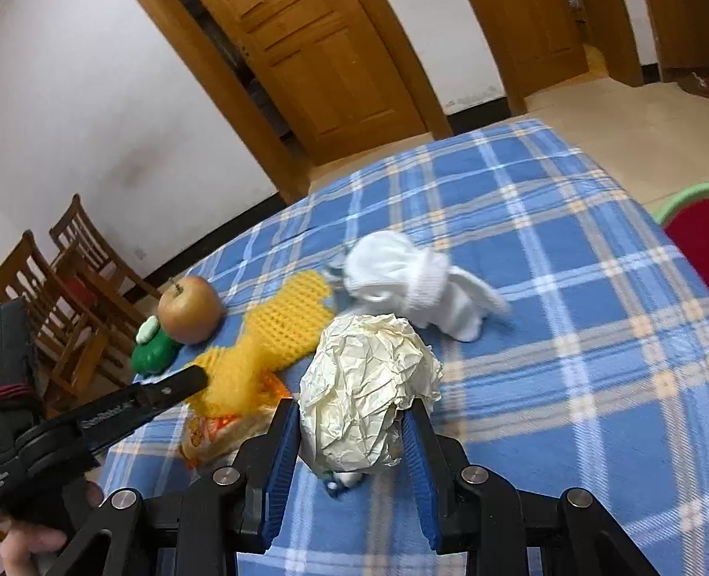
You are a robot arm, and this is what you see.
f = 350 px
Operator: camera to the spot at <536, 207> distance pls
Measure in m.
Robot: 0.24m
Operator: What's the distance to the spot at <522, 177> from the camera position? Measure in m.
Robot: 0.27m
Operator: Quick sanity check: the spot at <416, 121> more than 4m out from the camera?
Robot: no
Operator: Depth-wise, how much farther is the spot at <183, 52> than the spot at <546, 371>? Measure in m.
Robot: 1.14m
Operator: What depth would a depth sensor at the camera report for the spot at <164, 246>? Measure in m.
Robot: 2.12m
